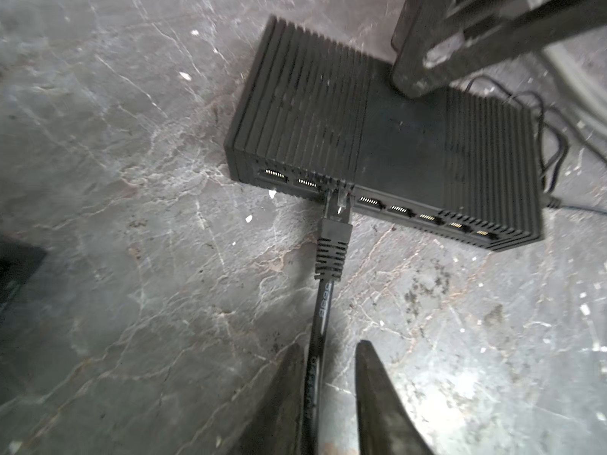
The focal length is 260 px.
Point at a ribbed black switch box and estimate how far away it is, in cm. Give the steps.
Pixel: (360, 130)
Endpoints: (242, 93), (542, 205)
Size in the image = √((542 − 242)² + (205 − 93)²) = 320 px
True size ≈ 14.5 cm
Distance from the camera = focal length × true size / size in the image = 260 × 14.5 / 320 = 11.8 cm
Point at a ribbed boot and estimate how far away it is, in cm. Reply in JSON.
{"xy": [331, 256], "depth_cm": 10.1}
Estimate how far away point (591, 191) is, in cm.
17.4
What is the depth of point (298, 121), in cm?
10.6
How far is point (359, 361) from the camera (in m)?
0.085
